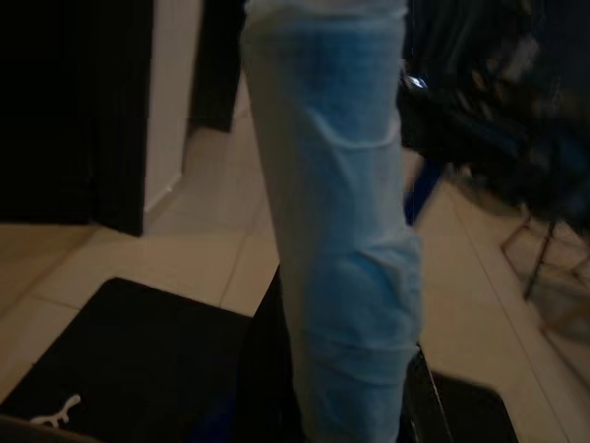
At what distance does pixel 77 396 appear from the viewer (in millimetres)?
932

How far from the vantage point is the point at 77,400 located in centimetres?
92.7

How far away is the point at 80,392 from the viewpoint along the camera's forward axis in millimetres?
941

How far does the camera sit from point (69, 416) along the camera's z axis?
0.903 m
